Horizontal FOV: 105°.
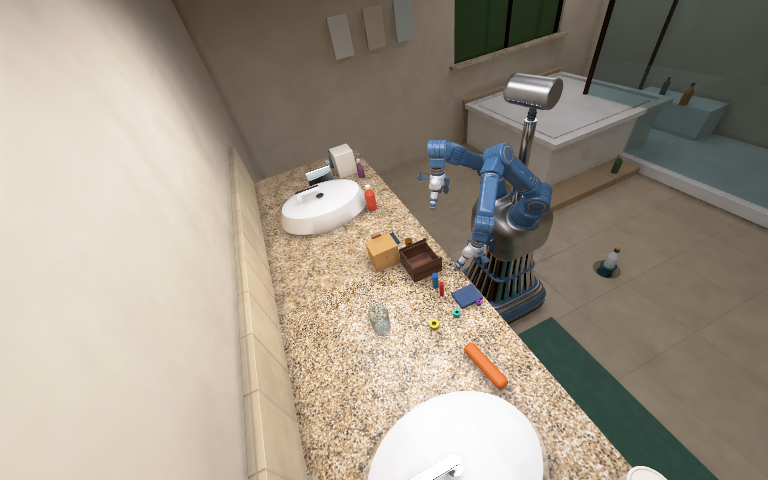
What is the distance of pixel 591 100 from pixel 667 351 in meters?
2.530

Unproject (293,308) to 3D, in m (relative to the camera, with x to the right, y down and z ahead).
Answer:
(-0.396, 0.300, 1.300)

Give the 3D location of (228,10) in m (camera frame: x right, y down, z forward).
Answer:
(-1.214, -1.792, 2.319)

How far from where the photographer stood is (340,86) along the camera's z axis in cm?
296.9

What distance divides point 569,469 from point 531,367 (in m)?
0.268

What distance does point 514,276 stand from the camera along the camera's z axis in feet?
6.062

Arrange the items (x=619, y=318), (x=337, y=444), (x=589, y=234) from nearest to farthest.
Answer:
1. (x=337, y=444)
2. (x=619, y=318)
3. (x=589, y=234)

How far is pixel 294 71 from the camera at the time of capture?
8.977 ft

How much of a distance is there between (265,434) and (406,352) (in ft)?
1.718

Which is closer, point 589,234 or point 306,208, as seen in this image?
point 306,208

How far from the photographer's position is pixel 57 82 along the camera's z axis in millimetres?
553

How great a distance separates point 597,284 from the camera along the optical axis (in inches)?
86.07

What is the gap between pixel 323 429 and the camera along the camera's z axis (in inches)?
37.01

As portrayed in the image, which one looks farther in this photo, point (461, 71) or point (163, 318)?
point (461, 71)

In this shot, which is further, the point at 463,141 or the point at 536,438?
the point at 463,141

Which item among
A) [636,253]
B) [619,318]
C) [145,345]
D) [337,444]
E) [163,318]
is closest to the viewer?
[145,345]

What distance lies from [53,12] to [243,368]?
915mm

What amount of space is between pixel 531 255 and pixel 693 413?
3.682 feet

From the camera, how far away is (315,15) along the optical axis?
255.2 centimetres

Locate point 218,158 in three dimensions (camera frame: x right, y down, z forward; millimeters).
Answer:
(-880, -433, 1579)

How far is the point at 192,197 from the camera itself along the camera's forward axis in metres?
0.983

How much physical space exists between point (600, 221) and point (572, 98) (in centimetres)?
147.9

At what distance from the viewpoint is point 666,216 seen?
8.354 ft
